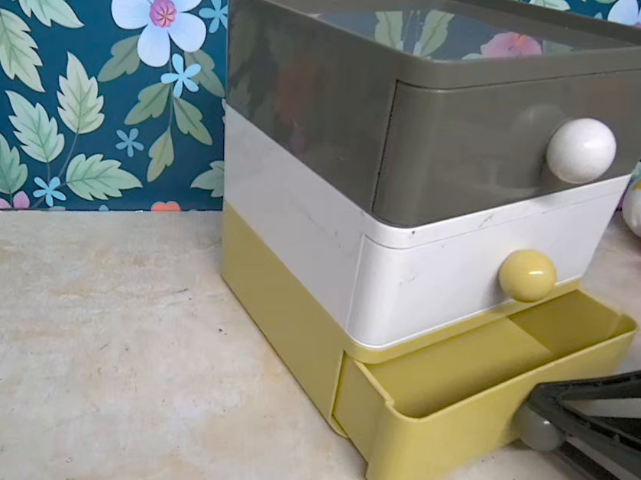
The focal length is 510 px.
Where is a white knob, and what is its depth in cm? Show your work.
Pixel: (581, 148)
Opposite edges: (558, 128), (603, 172)
Size in the image = √((603 - 558)² + (172 - 128)²) = 63 px
Real size ≈ 2.8 cm
Distance from the camera = focal length × real size / size in the image = 510 × 2.8 / 63 = 22.7 cm
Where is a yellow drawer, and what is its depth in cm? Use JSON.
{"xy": [449, 421], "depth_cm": 27.4}
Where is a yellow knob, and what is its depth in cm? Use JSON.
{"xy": [526, 275], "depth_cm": 28.1}
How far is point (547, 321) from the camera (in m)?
0.38
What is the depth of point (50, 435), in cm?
31.8
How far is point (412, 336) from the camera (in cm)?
28.8
